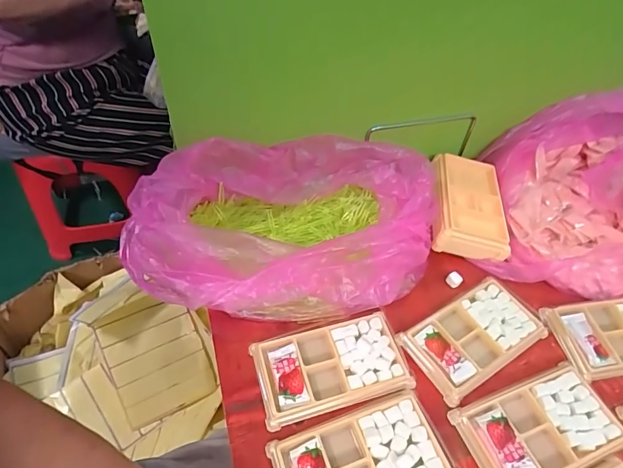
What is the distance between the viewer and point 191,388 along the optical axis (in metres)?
0.828

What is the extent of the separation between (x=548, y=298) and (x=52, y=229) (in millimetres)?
1276

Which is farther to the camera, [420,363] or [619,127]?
[619,127]

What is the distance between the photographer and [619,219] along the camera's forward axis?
0.517 meters

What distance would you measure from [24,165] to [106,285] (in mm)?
420

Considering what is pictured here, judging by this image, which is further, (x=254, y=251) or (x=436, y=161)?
(x=436, y=161)

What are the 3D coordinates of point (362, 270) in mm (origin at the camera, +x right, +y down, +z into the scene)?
(52, 36, 421)

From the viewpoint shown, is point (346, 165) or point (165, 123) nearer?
point (346, 165)

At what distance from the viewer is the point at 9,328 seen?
873 mm

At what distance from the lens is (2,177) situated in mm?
1565

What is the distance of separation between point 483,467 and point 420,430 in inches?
2.28

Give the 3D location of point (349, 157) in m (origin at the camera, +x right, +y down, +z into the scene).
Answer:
(0.043, -0.088, 0.484)

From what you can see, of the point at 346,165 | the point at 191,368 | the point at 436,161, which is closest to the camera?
the point at 346,165

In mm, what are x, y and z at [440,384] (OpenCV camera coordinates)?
(120, 140, 389)

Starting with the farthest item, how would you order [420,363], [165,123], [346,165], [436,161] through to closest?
[165,123] → [436,161] → [346,165] → [420,363]

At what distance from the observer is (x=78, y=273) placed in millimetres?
930

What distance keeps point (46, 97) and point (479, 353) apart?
3.235 feet

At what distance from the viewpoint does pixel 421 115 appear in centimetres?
51.1

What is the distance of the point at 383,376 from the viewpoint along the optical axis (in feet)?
1.261

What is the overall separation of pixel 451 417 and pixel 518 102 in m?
0.416

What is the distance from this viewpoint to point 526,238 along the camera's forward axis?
0.491 m

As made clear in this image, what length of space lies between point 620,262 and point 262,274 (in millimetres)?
387

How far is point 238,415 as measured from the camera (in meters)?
0.366
